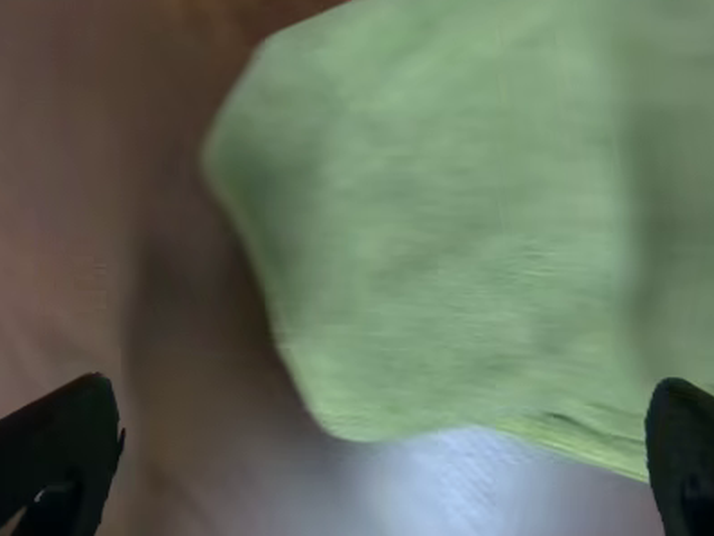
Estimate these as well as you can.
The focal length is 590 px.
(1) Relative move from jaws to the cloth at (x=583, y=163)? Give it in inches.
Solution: Right: 2.3 in, up: 0.5 in, forward: 3.4 in.
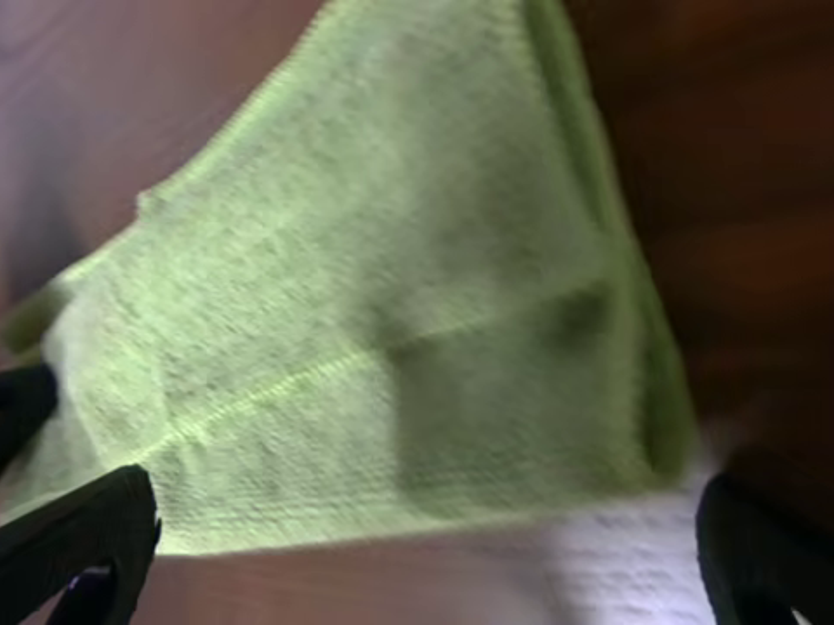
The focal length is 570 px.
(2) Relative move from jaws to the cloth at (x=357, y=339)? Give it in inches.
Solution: Left: 0.6 in, up: 0.3 in, forward: 1.9 in.
